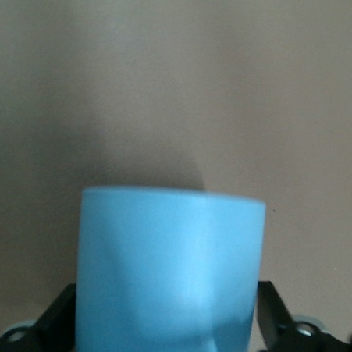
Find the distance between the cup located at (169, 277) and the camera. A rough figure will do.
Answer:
That's 10 centimetres.
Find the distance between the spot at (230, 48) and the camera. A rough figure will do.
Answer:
That's 21 centimetres.
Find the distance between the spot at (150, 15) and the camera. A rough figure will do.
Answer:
That's 20 centimetres.
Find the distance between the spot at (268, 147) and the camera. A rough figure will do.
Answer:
That's 20 centimetres.
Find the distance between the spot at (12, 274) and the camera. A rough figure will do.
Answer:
That's 16 centimetres.
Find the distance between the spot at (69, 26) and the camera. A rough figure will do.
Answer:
That's 19 centimetres.
